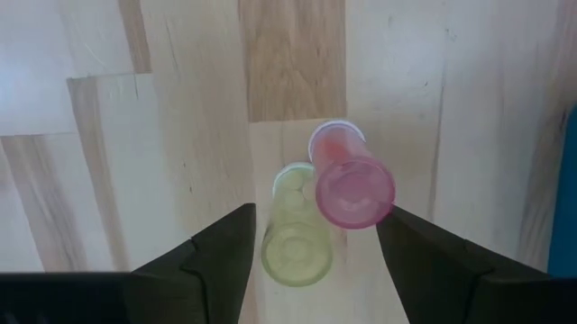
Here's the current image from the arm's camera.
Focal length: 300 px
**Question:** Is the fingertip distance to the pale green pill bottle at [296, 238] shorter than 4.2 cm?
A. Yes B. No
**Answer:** A

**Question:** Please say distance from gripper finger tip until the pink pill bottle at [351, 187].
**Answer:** 31 mm

